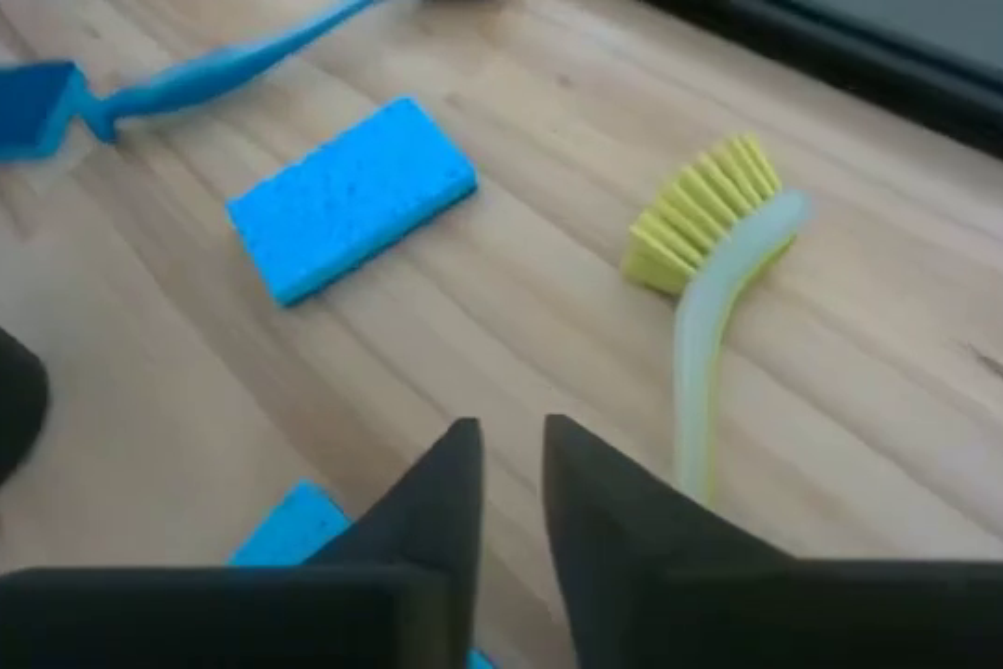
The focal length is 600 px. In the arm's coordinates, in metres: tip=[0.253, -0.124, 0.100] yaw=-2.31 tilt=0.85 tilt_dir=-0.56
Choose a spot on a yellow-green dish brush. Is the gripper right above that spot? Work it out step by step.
Yellow-green dish brush: pixel (716, 229)
Going straight down, the gripper lands at: (554, 537)
Error right in the picture ≈ 0.066 m
Error up in the picture ≈ 0.100 m
Picture right, in the arm's axes = (cos(yaw), sin(yaw)) = (cos(-2.31), sin(-2.31)) = (-0.674, -0.739)
Picture up, in the arm's axes = (-sin(yaw), cos(yaw)) = (0.739, -0.674)
Move = error right × picture right + error up × picture up = 0.066 × (-0.674, -0.739) + 0.100 × (0.739, -0.674) = (0.029, -0.116) m
Target = tip + move = (0.253, -0.124) + (0.029, -0.116) = (0.282, -0.240) m
Length of the move = √(0.029² + (-0.116)²) = 0.120 m
Lined up (within 0.02 m)? 0.120 ≥ 0.02, so no
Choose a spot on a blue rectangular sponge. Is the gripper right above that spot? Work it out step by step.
Blue rectangular sponge: pixel (370, 186)
Going straight down, the gripper lands at: (554, 537)
Error right in the picture ≈ -0.070 m
Error up in the picture ≈ 0.151 m
Picture right, in the arm's axes = (cos(yaw), sin(yaw)) = (cos(-2.31), sin(-2.31)) = (-0.674, -0.739)
Picture up, in the arm's axes = (-sin(yaw), cos(yaw)) = (0.739, -0.674)
Move = error right × picture right + error up × picture up = -0.070 × (-0.674, -0.739) + 0.151 × (0.739, -0.674) = (0.159, -0.050) m
Target = tip + move = (0.253, -0.124) + (0.159, -0.050) = (0.412, -0.174) m
Length of the move = √(0.159² + (-0.050)²) = 0.167 m
Lined up (within 0.02 m)? 0.167 ≥ 0.02, so no
